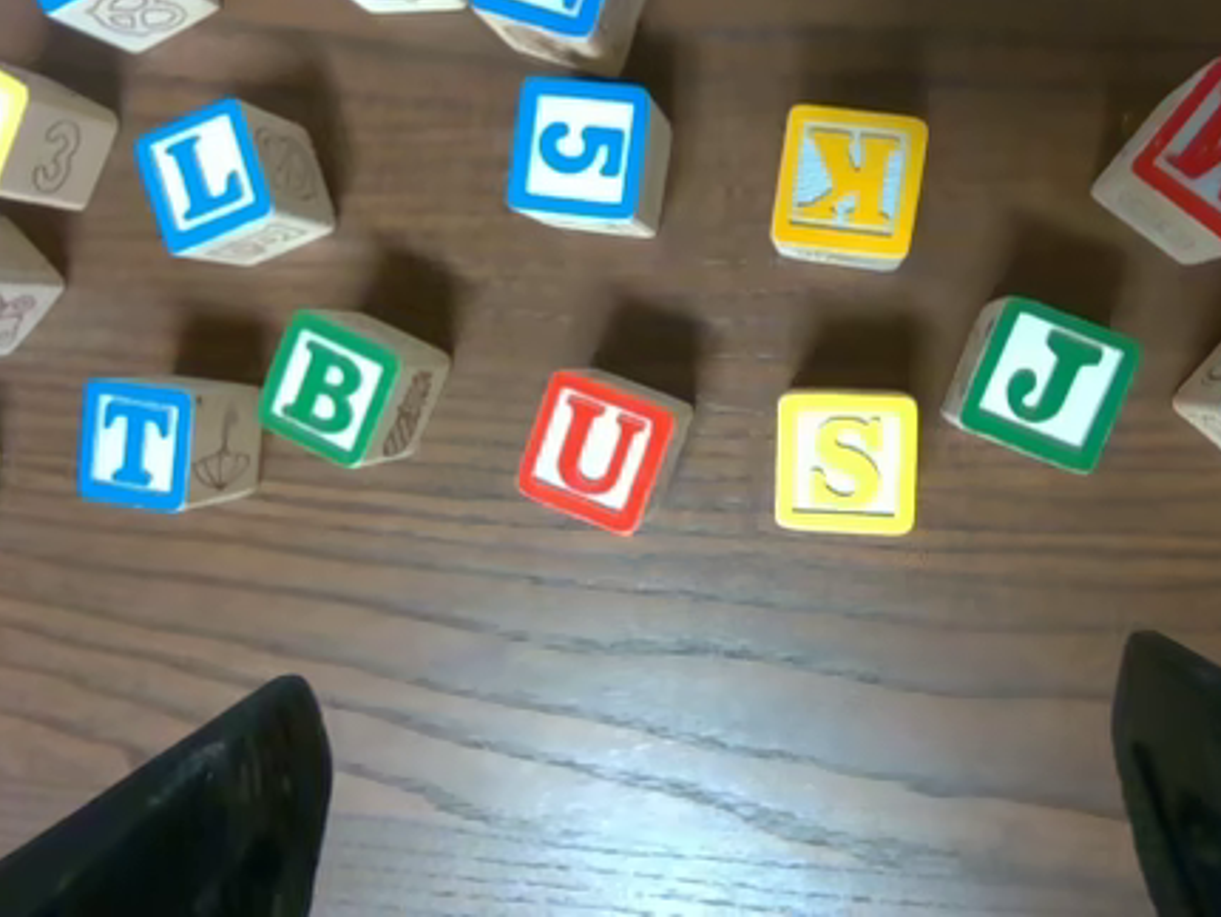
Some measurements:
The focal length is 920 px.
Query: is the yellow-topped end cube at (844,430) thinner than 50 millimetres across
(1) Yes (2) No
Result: (1) Yes
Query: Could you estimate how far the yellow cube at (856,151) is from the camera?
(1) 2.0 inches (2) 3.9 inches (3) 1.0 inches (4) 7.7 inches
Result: (4) 7.7 inches
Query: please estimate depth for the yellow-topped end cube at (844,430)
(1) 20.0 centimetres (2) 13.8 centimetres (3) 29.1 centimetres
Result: (1) 20.0 centimetres
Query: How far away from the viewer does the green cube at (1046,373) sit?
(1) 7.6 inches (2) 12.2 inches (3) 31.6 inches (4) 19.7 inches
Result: (1) 7.6 inches
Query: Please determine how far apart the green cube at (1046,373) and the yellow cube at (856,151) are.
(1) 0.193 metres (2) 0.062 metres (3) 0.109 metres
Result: (2) 0.062 metres
